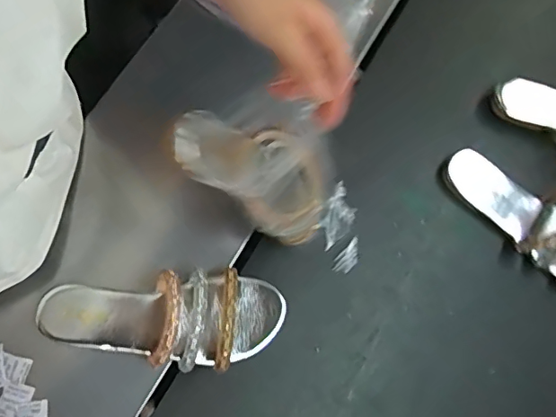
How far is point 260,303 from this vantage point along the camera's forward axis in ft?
1.728

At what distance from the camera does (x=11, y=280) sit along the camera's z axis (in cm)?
47.5

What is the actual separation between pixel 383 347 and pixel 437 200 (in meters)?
0.193

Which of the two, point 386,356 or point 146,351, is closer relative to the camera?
point 146,351

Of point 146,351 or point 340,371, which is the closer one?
point 146,351

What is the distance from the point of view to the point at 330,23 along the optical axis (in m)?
0.331

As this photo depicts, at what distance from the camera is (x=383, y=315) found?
0.602m

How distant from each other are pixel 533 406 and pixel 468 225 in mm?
213

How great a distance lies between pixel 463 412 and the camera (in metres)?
0.579

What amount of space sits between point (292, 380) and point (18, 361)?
11.29 inches

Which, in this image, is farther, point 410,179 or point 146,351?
point 410,179

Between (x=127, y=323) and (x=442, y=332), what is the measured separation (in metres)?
0.359

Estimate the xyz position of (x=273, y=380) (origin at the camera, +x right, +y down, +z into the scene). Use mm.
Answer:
(-6, 188, 558)

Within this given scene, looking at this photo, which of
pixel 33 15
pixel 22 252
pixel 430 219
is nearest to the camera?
pixel 33 15

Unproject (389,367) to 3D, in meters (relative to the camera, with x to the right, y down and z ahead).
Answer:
(0.124, 0.178, 0.585)

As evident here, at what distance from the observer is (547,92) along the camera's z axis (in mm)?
684

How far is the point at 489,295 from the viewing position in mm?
628

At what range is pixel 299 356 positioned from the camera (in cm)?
57.4

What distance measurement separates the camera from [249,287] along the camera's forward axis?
53.1cm

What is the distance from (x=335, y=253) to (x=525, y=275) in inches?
9.24

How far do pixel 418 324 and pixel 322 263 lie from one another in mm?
130

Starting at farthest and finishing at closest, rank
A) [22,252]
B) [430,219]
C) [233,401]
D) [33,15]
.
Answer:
1. [430,219]
2. [233,401]
3. [22,252]
4. [33,15]

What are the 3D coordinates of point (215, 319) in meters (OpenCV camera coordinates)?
(-0.066, 0.115, 0.523)
